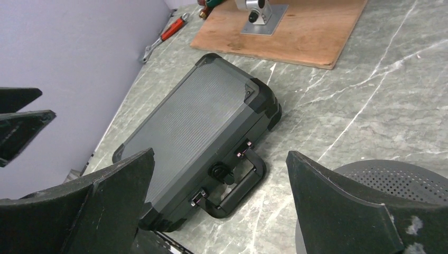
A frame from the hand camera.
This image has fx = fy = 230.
How far in front of the tool tip does the carry handle at pixel (x=220, y=211) sit along the approach axis, ignoring sideways offset, in inches?
about 2.6 inches

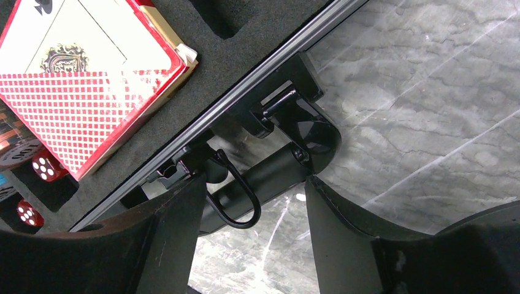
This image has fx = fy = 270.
How far in front of the tool tip does the red card deck at pixel (x=96, y=58) sit along the approach axis, ignoring sideways offset, in inches?
about 0.4 inches

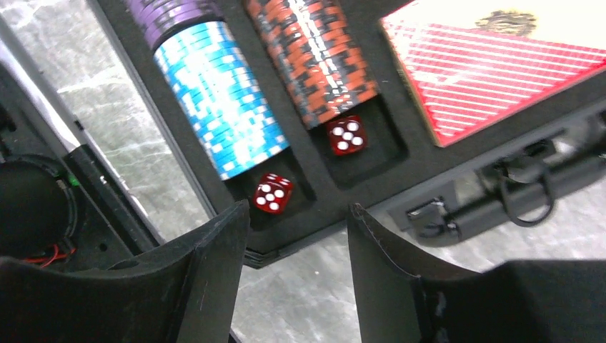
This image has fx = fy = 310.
How far in front of the tool tip does the red card deck at pixel (x=491, y=53) sit along the approach axis, ignoring sideways offset, in inches?
about 1.8 inches

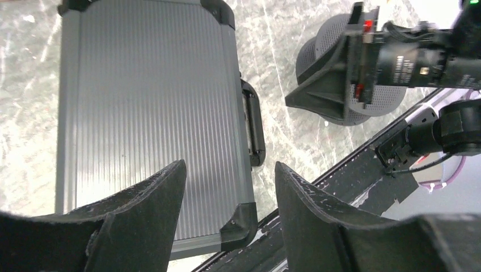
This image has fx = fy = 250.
How far in front of the tool tip does the black handle at pixel (x=257, y=156) sit along the approach axis, ignoring sideways offset, in inches?
about 5.6 inches

